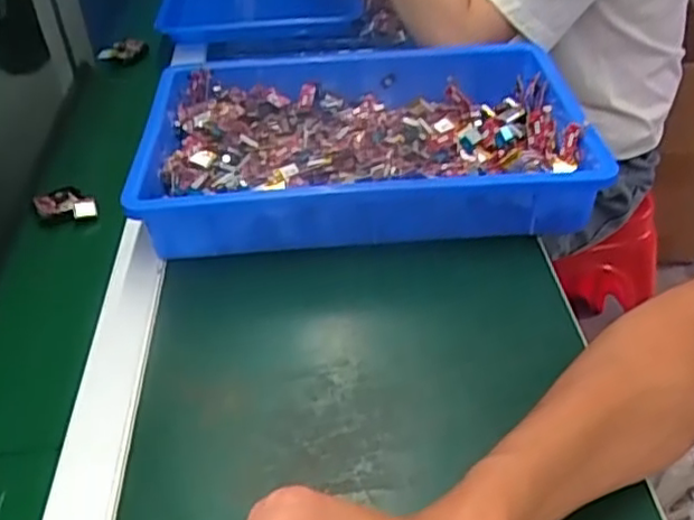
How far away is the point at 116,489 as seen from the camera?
0.422 metres

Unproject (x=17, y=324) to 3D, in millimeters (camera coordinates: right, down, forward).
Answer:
(-318, 62, 709)

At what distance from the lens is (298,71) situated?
72.4 cm

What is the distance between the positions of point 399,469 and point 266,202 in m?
0.218

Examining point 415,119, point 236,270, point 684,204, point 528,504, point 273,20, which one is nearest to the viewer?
point 528,504

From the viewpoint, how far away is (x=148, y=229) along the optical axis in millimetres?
558

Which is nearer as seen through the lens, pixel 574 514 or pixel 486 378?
pixel 574 514

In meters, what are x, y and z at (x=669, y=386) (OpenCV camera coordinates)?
(0.174, 0.068, 0.395)

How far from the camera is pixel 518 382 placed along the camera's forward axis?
0.476 meters

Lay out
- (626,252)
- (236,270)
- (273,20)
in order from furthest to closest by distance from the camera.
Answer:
1. (626,252)
2. (273,20)
3. (236,270)

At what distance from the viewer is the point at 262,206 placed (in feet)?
1.778

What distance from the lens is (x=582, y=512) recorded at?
1.234 ft

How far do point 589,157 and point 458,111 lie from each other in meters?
0.147

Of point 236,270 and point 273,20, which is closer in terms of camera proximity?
point 236,270

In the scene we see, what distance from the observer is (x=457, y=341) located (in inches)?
20.27

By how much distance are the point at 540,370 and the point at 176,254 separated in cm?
28.7

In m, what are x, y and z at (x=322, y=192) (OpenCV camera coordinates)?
(-0.018, -0.050, 0.543)

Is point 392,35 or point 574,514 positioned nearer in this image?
point 574,514

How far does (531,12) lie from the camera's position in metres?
0.751

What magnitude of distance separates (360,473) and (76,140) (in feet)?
2.731

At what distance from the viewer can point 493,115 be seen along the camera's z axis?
696 mm

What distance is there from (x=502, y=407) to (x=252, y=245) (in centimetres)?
22.9

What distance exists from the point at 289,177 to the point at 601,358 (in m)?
0.283
